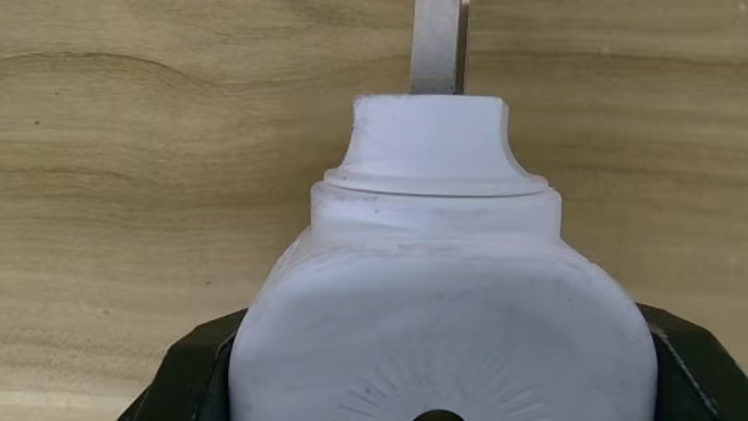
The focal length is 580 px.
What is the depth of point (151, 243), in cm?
12.4
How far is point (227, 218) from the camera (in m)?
0.122
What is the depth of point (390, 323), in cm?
7.1
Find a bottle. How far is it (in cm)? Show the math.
Location: (442, 375)
Edges: (231, 355), (653, 355)
Size in pixels = 653 - 231 = 422 px
Actual size ≈ 5.5 cm
Depth = focal length × actual size / size in pixels = 580 × 5.5 / 422 = 7.6 cm
